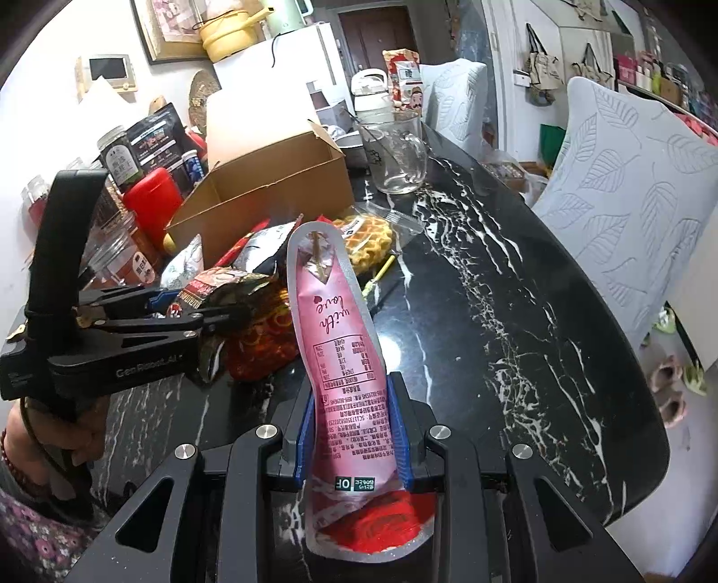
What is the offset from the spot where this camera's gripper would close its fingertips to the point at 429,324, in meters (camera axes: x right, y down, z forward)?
(0.058, -0.022, 0.081)

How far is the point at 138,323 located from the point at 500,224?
34.1cm

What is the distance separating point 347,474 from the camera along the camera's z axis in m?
0.092

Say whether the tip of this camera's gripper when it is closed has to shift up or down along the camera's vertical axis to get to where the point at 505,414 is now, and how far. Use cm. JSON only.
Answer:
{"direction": "down", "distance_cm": 3.3}

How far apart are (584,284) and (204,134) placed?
91.4cm

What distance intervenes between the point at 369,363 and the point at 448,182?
1.163 ft

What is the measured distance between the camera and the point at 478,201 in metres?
0.315

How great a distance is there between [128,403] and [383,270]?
1.018ft

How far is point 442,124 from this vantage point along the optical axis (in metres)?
0.639

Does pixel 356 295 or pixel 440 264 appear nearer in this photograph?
pixel 356 295

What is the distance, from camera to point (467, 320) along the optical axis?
8.02 inches

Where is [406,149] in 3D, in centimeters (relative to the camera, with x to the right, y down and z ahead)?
(6.6, -19.6, 30.1)

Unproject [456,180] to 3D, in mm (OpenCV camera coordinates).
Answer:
(154, -189, 365)

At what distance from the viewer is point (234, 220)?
287 millimetres

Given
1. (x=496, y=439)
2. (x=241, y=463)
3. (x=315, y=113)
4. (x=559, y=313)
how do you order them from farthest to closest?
(x=315, y=113) > (x=559, y=313) > (x=496, y=439) > (x=241, y=463)

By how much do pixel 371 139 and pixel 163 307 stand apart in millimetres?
300

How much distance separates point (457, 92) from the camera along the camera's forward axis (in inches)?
20.72

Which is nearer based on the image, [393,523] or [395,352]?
[393,523]

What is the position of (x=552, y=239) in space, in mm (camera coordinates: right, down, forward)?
(219, -74, 242)

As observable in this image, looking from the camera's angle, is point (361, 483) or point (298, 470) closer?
point (298, 470)

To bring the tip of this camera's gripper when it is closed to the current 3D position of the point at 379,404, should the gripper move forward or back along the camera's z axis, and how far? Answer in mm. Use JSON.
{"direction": "back", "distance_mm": 26}

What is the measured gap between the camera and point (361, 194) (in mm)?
386

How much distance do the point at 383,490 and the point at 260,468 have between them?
0.056m

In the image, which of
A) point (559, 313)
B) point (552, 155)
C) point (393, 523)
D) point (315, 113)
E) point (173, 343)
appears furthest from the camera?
point (552, 155)

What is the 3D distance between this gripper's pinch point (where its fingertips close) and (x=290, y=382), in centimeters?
9.1

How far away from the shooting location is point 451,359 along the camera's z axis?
0.607 feet

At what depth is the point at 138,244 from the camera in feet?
1.146
